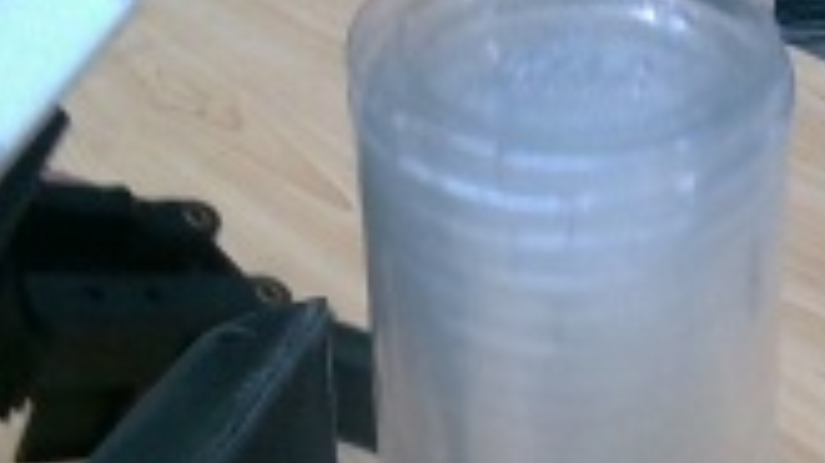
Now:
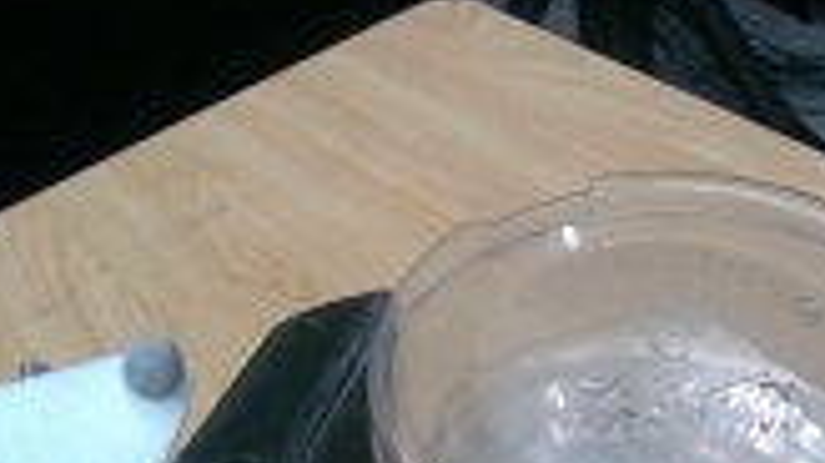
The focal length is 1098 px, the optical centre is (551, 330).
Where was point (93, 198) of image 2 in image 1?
hidden
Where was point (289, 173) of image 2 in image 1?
[216, 16]
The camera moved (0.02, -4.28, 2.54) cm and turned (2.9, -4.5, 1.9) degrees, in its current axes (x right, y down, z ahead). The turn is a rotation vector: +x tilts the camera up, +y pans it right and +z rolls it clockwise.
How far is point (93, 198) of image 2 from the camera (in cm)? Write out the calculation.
In image 1: hidden, so can't triangulate
Depth by eye ~ 48.5 cm
